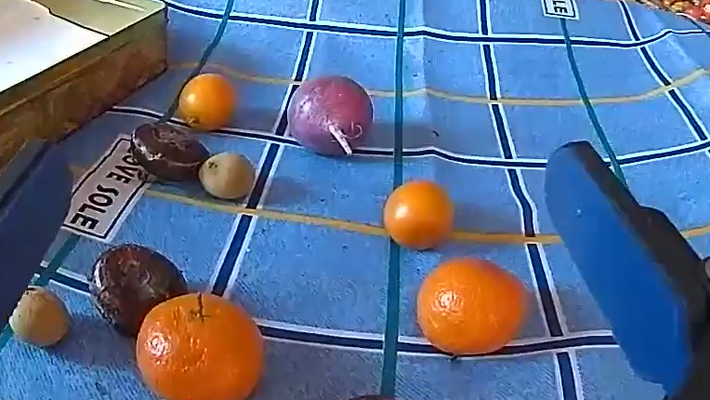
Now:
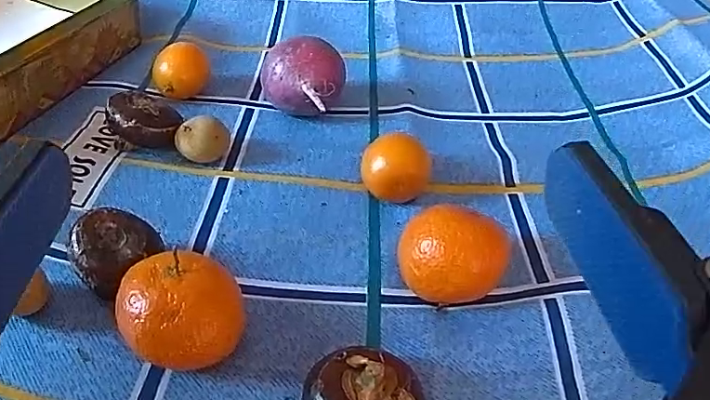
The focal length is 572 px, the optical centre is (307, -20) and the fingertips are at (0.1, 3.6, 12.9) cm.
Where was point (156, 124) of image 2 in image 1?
[181, 158]
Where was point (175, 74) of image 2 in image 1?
[201, 106]
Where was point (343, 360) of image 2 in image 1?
out of view
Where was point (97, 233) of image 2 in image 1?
[120, 270]
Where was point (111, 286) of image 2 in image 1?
[132, 325]
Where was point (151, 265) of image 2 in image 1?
[174, 308]
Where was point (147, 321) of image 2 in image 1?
[168, 363]
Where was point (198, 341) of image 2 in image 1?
[217, 384]
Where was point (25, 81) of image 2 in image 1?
[51, 105]
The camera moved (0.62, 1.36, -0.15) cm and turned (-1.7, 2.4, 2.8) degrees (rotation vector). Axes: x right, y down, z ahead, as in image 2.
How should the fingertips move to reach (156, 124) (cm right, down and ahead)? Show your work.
In image 1: (181, 158)
Lens distortion: too large to triangulate
Depth ≈ 29.0 cm
Right of the camera ≈ -8.0 cm
Down from the camera ≈ 7.7 cm
Offset = (right, down, depth) − fingertips = (-8.0, 7.7, 29.0) − (0.1, 3.6, 12.9) = (-8.1, 4.1, 16.1) cm
If I closed now, would that point be between the fingertips? no
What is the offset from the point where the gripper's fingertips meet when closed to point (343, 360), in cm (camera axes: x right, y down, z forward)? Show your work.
In image 1: out of view, so can't triangulate
Depth ≈ 16.1 cm
Right of the camera ≈ 1.2 cm
Down from the camera ≈ 12.7 cm
Offset = (right, down, depth) − fingertips = (1.2, 12.7, 16.1) − (0.1, 3.6, 12.9) = (1.1, 9.1, 3.2) cm
If I closed now, would that point be between the fingertips? no
